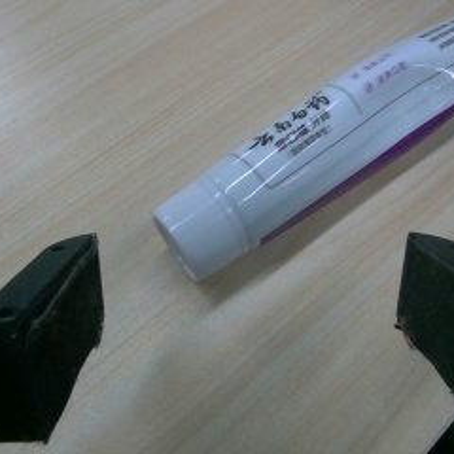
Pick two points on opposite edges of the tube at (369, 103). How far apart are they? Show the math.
Real size ≈ 3.5 cm
Edge pixels: (347, 70), (402, 152)
Apparent size = √((402 − 347)² + (152 − 70)²) = 99 px
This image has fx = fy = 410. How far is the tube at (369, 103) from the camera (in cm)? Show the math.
Distance from the camera = focal length × real size ÷ apparent size = 410 × 3.5 ÷ 99 = 14.5 cm
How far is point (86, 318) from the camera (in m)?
0.09
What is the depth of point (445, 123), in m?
0.16
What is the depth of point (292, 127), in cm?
13.1
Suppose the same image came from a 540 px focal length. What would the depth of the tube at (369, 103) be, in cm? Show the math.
Distance from the camera = focal length × real size ÷ apparent size = 540 × 3.5 ÷ 99 = 19.1 cm
